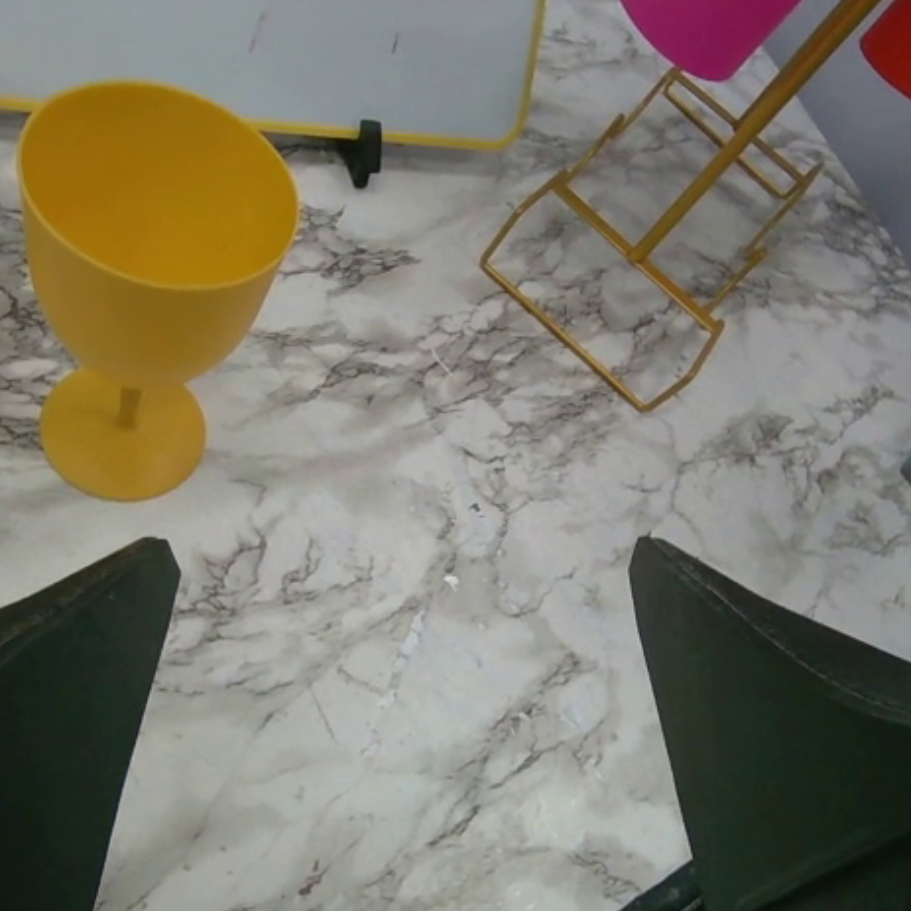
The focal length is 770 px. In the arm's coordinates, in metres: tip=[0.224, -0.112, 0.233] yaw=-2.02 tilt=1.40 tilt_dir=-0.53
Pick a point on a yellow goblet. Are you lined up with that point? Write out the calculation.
Yellow goblet: at (162, 207)
Spot straight below the gripper: (214, 735)
Gap right in the picture ≈ -0.061 m
Gap up in the picture ≈ 0.163 m
Picture right, in the arm's axes = (cos(yaw), sin(yaw)) = (cos(-2.02), sin(-2.02)) = (-0.434, -0.901)
Picture up, in the arm's axes = (-sin(yaw), cos(yaw)) = (0.901, -0.434)
Move = gap right * picture right + gap up * picture up = -0.061 * (-0.434, -0.901) + 0.163 * (0.901, -0.434) = (0.173, -0.016) m
Target = tip + move = (0.224, -0.112) + (0.173, -0.016) = (0.397, -0.128) m
Length of the move = sqrt(0.173^2 + (-0.016)^2) = 0.174 m
Lined up (within 0.02 m)? 0.174 >= 0.02, so no
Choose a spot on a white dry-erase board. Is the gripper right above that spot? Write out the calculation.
White dry-erase board: at (427, 56)
Spot straight below the gripper: (214, 735)
Gap right in the picture ≈ 0.066 m
Gap up in the picture ≈ 0.398 m
Picture right, in the arm's axes = (cos(yaw), sin(yaw)) = (cos(-2.02), sin(-2.02)) = (-0.434, -0.901)
Picture up, in the arm's axes = (-sin(yaw), cos(yaw)) = (0.901, -0.434)
Move = gap right * picture right + gap up * picture up = 0.066 * (-0.434, -0.901) + 0.398 * (0.901, -0.434) = (0.330, -0.232) m
Target = tip + move = (0.224, -0.112) + (0.330, -0.232) = (0.554, -0.344) m
Length of the move = sqrt(0.330^2 + (-0.232)^2) = 0.403 m
Lined up (within 0.02 m)? 0.403 >= 0.02, so no
